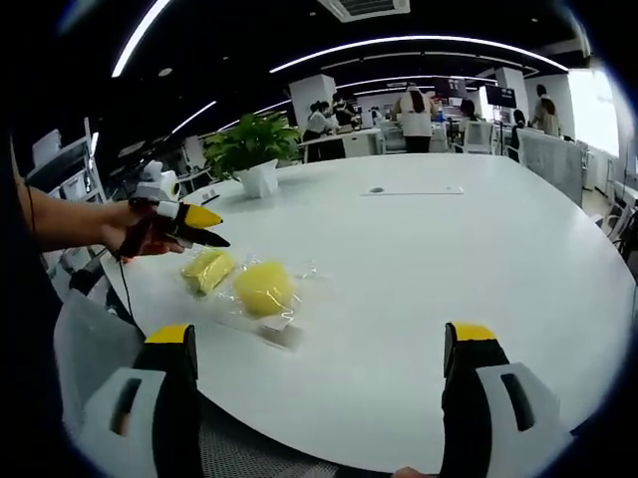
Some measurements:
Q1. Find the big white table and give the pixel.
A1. <429, 249>

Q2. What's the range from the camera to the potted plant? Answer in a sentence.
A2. The potted plant sits 0.689 m from the camera.

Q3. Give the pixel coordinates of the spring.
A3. I can't spot any spring.

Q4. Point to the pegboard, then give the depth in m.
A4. I can't spot any pegboard.

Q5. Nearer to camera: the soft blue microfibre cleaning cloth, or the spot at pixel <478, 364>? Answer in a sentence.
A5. I can't answer that: there isn't a soft blue microfibre cleaning cloth in the photo.

